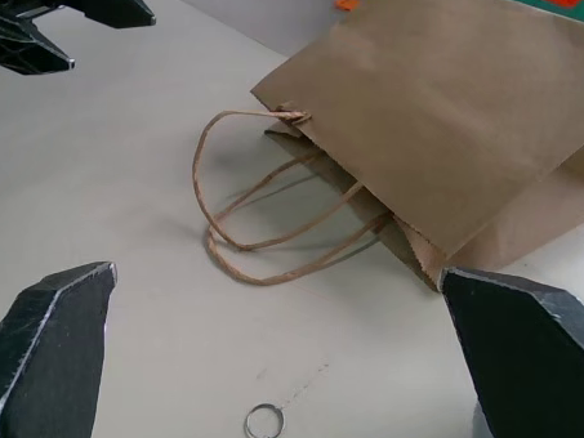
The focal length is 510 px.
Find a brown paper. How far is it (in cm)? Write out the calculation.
Pixel: (496, 119)
Endpoints: (379, 200), (567, 19)
Size in the image = √((567 − 379)² + (200 − 19)²) = 261 px
True size ≈ 13.9 cm
Distance from the camera = focal length × true size ÷ size in the image = 510 × 13.9 ÷ 261 = 27.2 cm
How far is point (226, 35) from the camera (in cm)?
51.5
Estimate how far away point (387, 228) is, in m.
0.296
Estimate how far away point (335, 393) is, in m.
0.231
